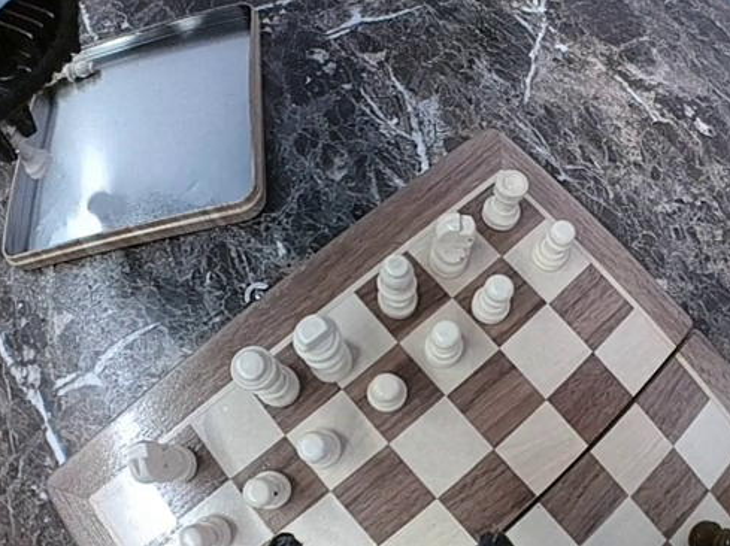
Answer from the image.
By my estimate, point (x=356, y=467) is 0.196 meters from the camera.
Point (x=58, y=534) is at a depth of 0.210 meters.
The distance between the lens and point (x=193, y=282) is 0.257 meters.
The segment joining point (x=182, y=226) and point (x=58, y=534) has a length of 0.179 meters.
